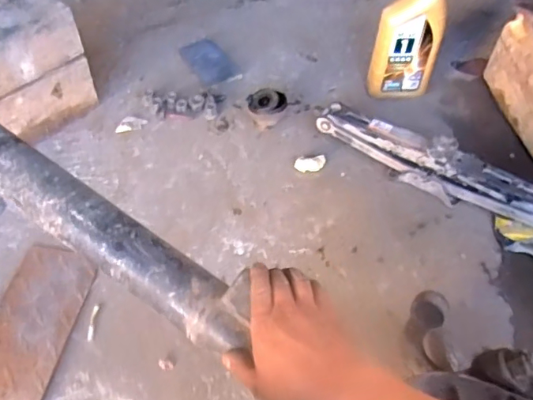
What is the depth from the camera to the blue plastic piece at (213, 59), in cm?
102.7
